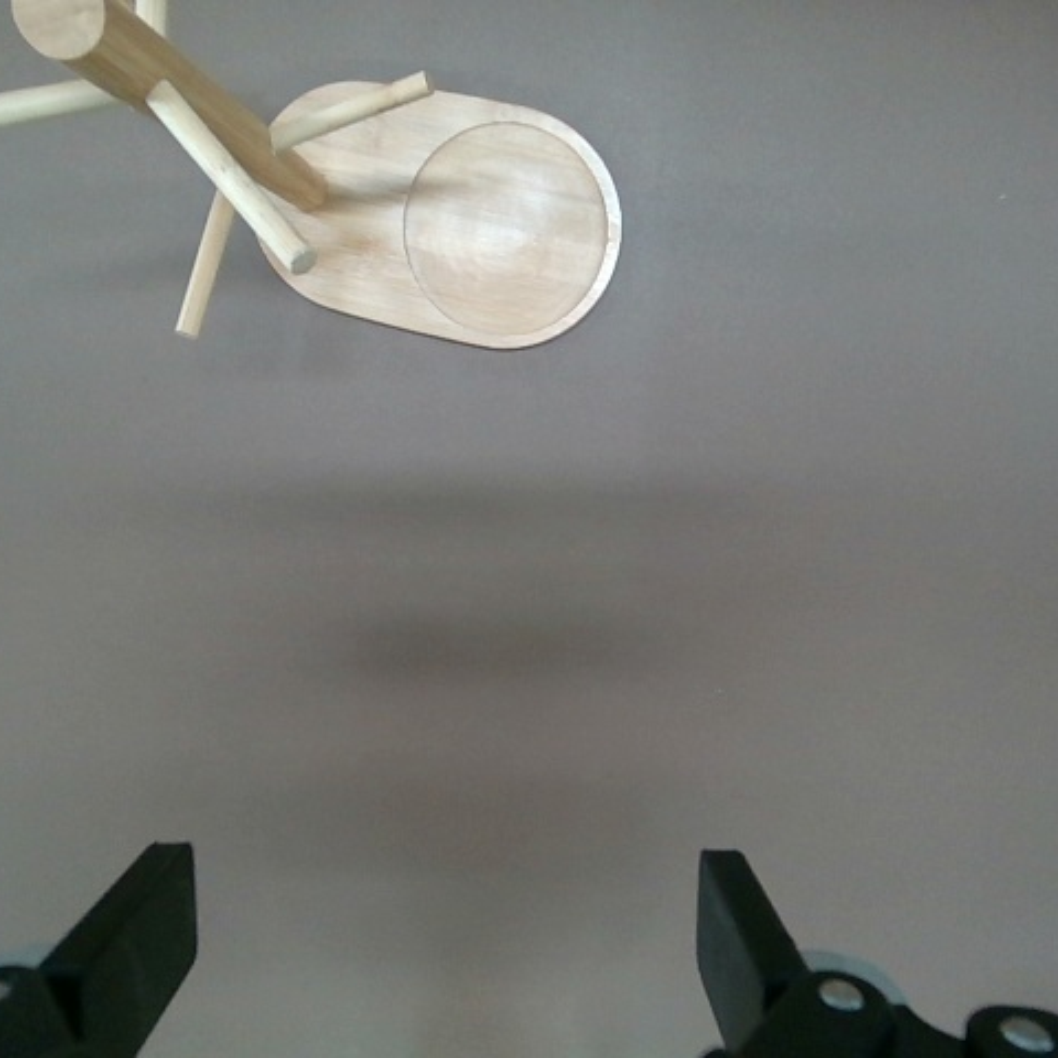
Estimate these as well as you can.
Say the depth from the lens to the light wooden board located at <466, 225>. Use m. Roughly 0.499 m.
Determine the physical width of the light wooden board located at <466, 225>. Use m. Roughly 0.172 m.
